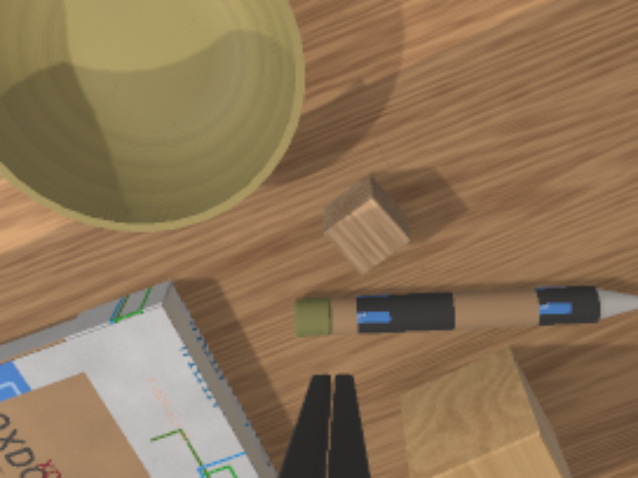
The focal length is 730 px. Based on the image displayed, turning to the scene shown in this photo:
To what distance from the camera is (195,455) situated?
1.034 feet

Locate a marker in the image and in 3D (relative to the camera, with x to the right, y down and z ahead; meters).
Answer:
(458, 310), at (0.055, 0.026, 0.286)

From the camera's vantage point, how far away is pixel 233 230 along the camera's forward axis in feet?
0.942

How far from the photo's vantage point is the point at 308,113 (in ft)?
0.867

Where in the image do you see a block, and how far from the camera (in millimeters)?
(489, 462), 271 millimeters

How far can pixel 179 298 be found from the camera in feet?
0.986

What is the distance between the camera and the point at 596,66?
9.96 inches

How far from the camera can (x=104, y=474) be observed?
32.0 cm

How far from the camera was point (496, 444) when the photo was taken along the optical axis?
0.890 ft

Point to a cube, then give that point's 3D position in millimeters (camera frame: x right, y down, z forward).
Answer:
(367, 223), at (17, -6, 259)

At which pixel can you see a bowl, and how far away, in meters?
[123,57], 0.252 meters

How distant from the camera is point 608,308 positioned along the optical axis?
28.5 centimetres
